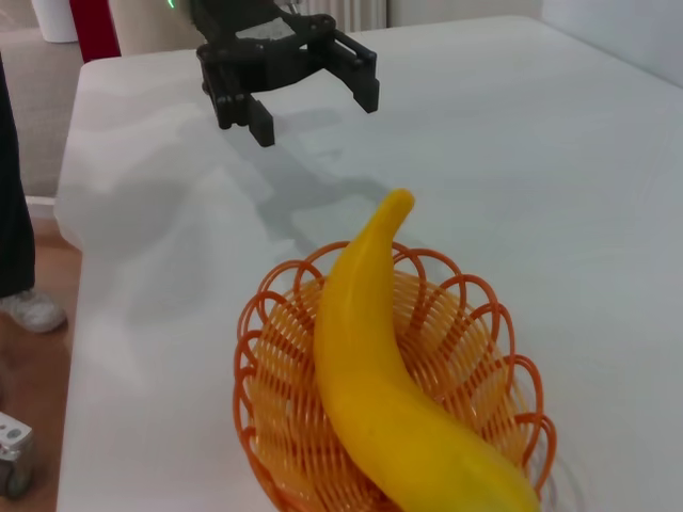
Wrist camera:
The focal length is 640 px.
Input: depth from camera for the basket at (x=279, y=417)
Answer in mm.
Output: 289 mm, roughly.
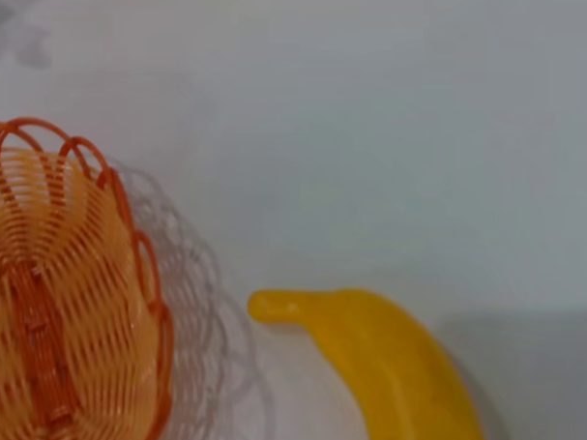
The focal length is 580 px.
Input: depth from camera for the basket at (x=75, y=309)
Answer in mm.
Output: 256 mm, roughly.
